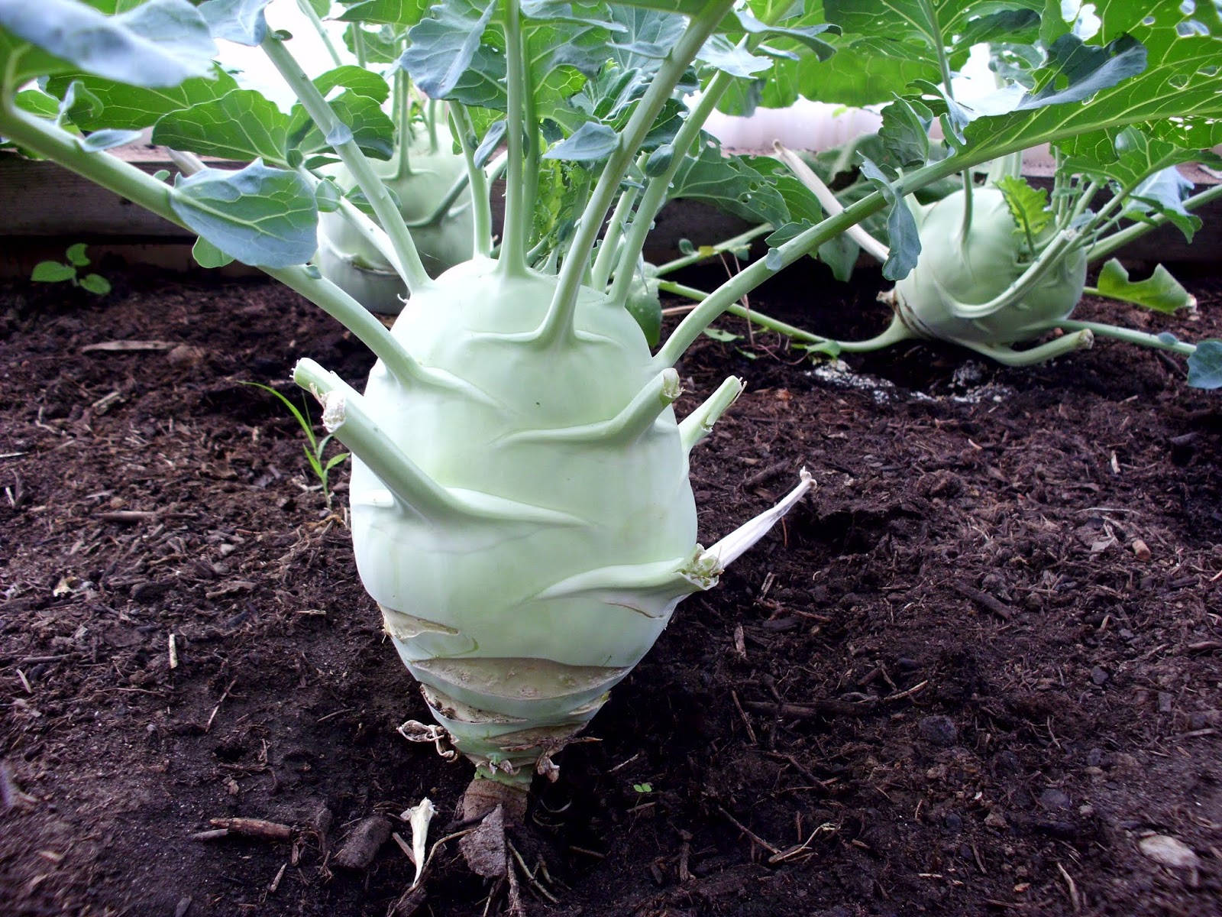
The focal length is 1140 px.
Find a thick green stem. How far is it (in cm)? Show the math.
Position in the image: (351, 162)
Edge pixels: (270, 34), (427, 284)
Size in the image = √((427 - 270)² + (284 - 34)²) = 295 px
True size ≈ 11.0 cm
Distance from the camera = focal length × true size / size in the image = 1140 × 11.0 / 295 = 42.5 cm
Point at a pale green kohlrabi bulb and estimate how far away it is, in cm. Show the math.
Position in the image: (528, 509)
Edge pixels: (517, 278), (528, 780)
Size in the image = √((528 - 517)² + (780 - 278)²) = 502 px
True size ≈ 18.5 cm
Distance from the camera = focal length × true size / size in the image = 1140 × 18.5 / 502 = 42.0 cm
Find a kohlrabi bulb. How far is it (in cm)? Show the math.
Position in the image: (981, 275)
Edge pixels: (920, 260), (1079, 297)
Size in the image = √((1079 - 920)² + (297 - 260)²) = 163 px
True size ≈ 12.1 cm
Distance from the camera = focal length × true size / size in the image = 1140 × 12.1 / 163 = 84.6 cm
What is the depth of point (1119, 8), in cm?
44.0
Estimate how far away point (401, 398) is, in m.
0.42
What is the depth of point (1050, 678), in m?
0.53
